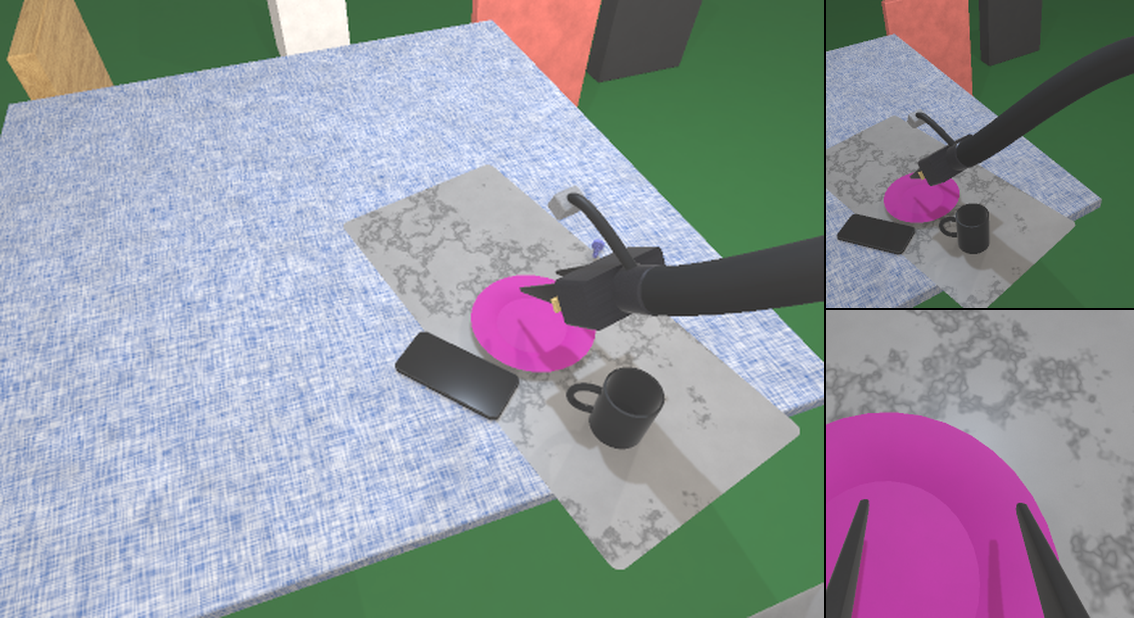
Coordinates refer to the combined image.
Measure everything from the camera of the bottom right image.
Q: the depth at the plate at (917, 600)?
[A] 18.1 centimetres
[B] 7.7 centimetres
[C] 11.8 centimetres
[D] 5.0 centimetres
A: A
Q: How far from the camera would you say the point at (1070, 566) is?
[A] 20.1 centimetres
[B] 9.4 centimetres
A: A
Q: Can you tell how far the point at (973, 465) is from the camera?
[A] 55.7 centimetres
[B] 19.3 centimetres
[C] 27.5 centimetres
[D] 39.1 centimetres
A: B
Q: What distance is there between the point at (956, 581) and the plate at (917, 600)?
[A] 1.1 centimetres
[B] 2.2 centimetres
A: B
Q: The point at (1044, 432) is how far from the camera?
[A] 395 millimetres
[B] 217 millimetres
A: B
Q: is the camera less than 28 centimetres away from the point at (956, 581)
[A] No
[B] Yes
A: B
